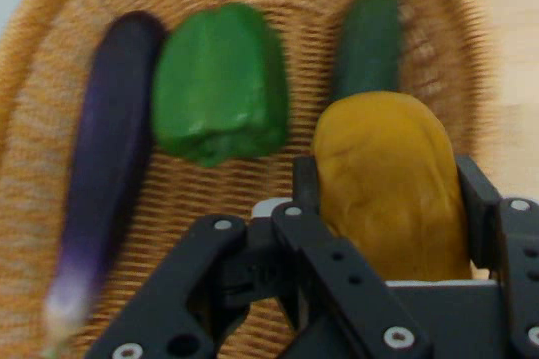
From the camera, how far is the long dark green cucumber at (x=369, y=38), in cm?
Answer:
31.4 cm.
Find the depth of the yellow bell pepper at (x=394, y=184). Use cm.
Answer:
17.0 cm.
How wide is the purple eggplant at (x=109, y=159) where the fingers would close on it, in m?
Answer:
0.037 m.
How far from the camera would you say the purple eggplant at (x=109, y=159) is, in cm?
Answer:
32.4 cm.
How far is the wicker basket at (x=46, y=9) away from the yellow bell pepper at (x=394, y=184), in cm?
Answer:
24.6 cm.
